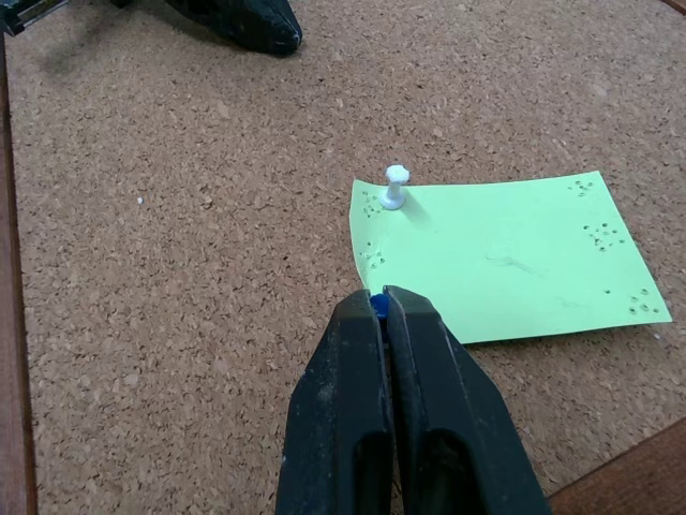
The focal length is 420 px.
### Say which is more distant from the camera: the spot at pixel [561, 496] or the spot at pixel [286, 145].
The spot at pixel [286, 145]

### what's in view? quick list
cork board with wooden frame, paper note, push pins, black gripper jaws

### What's nearer the camera in this picture, the green note at [504, 263] or the spot at pixel [607, 497]?
The spot at pixel [607, 497]

### At what distance from the camera does the spot at pixel [625, 265] appear in cm?
About 11.4 cm

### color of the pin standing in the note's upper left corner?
white

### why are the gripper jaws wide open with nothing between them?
They aren't wide open; the jaws are nearly closed with a small blue object at their tips.

